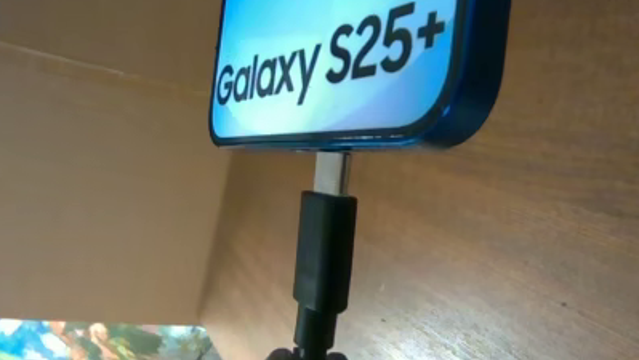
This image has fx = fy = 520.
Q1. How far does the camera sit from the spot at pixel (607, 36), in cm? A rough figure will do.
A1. 32 centimetres.

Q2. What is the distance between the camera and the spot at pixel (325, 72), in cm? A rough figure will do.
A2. 9 centimetres.

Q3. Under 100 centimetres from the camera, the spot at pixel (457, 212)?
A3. Yes.

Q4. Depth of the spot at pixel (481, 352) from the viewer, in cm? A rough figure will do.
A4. 37 centimetres.

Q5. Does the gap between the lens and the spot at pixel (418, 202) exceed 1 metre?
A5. No.

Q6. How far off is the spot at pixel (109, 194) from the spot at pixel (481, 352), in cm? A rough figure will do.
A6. 64 centimetres.

